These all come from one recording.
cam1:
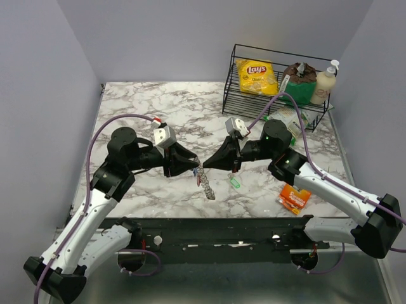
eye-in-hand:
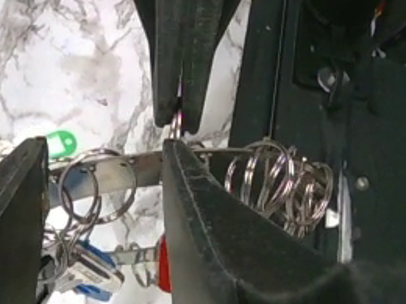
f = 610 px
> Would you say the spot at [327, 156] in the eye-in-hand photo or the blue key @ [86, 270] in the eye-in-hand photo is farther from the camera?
Farther: the spot at [327, 156] in the eye-in-hand photo
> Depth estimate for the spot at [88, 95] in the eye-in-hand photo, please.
The spot at [88, 95] in the eye-in-hand photo sits about 50.2 cm away.
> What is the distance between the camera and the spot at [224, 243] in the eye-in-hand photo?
Roughly 8.8 cm.
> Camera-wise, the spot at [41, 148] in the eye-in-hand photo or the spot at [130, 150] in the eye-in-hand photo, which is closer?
The spot at [41, 148] in the eye-in-hand photo is closer to the camera.
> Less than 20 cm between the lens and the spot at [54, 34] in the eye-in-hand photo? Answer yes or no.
no
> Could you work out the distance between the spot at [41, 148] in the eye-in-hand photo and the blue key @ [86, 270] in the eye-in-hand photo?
My estimate is 6.6 cm.
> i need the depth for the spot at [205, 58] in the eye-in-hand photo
Depth: 15.4 cm.
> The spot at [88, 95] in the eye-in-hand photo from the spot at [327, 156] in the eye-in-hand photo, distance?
I'd say 20.6 cm.
